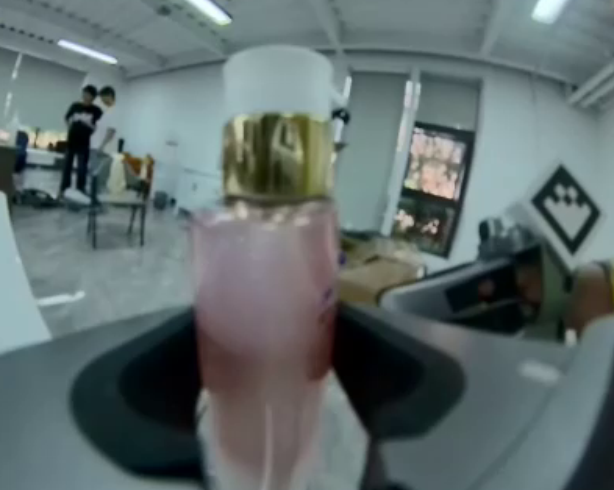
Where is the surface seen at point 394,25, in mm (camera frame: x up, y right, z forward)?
(2365, 1113, 1904)

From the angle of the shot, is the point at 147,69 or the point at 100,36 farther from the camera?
the point at 147,69

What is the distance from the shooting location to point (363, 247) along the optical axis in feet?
6.260

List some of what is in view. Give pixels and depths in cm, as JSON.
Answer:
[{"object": "pink bottle", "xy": [266, 319], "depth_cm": 8.1}]

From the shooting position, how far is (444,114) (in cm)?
237.7

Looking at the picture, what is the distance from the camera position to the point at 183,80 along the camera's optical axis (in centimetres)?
330.2

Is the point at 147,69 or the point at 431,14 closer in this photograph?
the point at 431,14

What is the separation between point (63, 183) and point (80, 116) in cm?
98.2

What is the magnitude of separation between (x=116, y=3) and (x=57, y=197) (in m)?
2.829

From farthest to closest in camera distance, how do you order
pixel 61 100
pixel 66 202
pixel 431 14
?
pixel 61 100, pixel 66 202, pixel 431 14

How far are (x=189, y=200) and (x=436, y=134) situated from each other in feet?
10.925

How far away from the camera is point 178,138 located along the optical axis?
11.537 feet

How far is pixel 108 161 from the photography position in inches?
63.75

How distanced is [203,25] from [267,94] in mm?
3828

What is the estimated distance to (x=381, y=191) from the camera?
2801mm

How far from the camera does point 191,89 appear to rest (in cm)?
328.5

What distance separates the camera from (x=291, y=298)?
0.080m

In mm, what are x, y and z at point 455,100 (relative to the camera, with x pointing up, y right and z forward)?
(1597, 1848, 2296)
